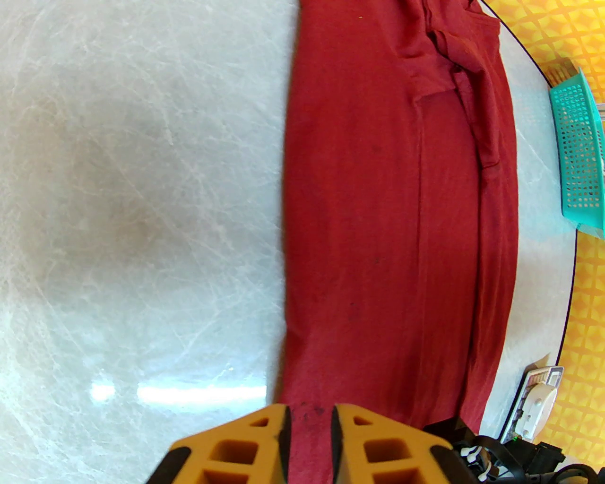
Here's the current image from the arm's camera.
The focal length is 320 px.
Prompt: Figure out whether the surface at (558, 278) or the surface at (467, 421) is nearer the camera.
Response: The surface at (467, 421).

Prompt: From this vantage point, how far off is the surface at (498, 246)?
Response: Approx. 27.9 cm.

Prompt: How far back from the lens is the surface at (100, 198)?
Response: Approx. 12.5 cm.

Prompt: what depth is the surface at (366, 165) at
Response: Approx. 19.6 cm.

